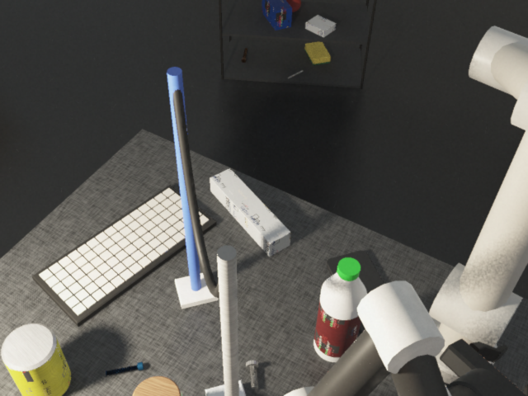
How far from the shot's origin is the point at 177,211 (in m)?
1.191

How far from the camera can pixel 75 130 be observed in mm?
2252

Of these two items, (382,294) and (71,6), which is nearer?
(382,294)

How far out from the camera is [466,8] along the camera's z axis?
111.47 inches

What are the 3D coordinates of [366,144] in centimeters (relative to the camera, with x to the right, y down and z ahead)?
(35.2, -18.2, 223.2)

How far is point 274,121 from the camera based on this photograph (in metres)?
2.304

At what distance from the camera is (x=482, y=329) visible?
0.882m

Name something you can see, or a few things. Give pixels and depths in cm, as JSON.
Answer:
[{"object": "bottle", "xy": [339, 311], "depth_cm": 90.3}, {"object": "box", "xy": [250, 212], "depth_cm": 116.2}]

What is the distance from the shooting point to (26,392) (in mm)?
923

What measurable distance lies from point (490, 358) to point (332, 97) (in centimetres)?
164.9

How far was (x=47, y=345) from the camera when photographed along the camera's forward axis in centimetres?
89.5

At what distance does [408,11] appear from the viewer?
280.5cm

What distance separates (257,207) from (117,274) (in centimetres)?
27.1

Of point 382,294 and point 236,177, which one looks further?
point 236,177

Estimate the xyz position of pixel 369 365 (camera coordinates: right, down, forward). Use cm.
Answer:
(10.6, 16.9, 65.9)

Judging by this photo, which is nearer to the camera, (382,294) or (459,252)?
(382,294)

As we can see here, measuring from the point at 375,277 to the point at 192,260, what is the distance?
0.318m

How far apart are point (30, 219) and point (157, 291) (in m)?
1.039
